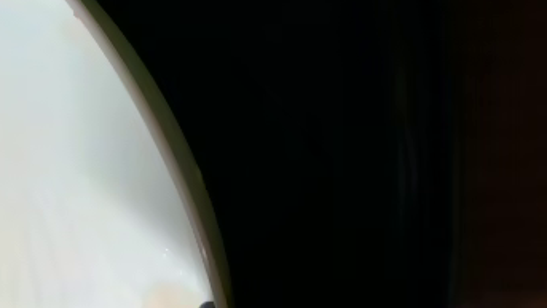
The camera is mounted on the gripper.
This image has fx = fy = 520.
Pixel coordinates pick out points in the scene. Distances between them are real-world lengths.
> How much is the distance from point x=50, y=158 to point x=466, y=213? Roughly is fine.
8cm.
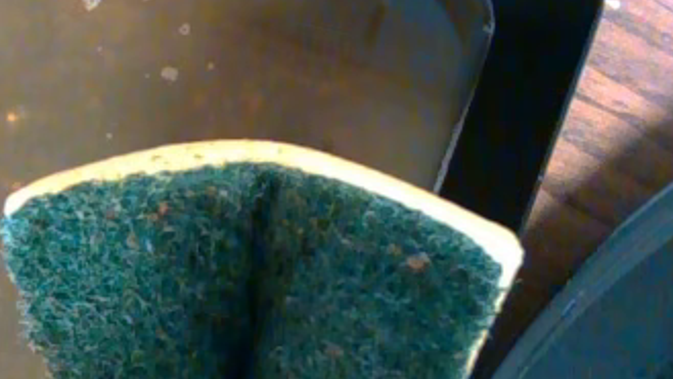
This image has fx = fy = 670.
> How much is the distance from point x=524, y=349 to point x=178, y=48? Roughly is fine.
11cm.
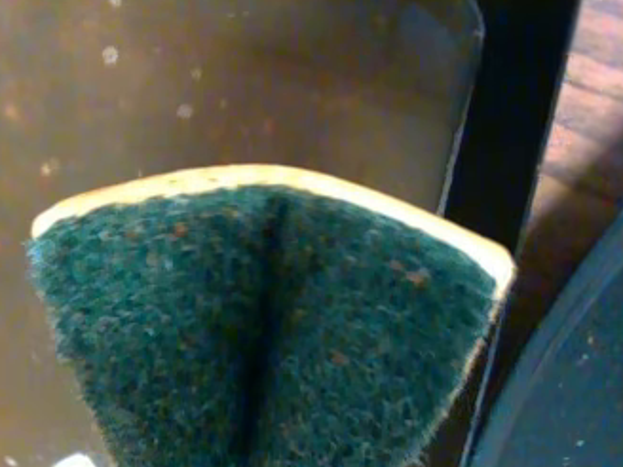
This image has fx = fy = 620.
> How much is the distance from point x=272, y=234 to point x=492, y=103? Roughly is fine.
11cm.
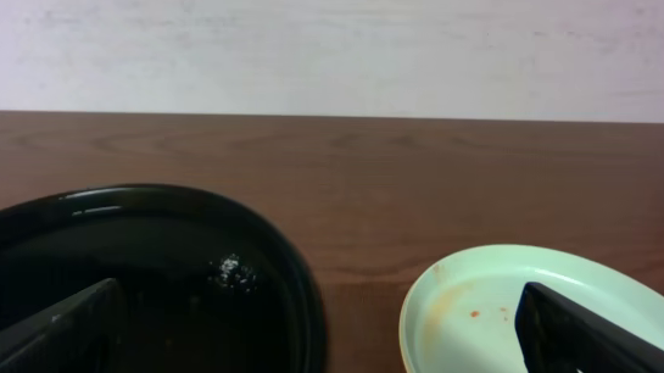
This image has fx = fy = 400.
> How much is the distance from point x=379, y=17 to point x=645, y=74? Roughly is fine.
40cm.
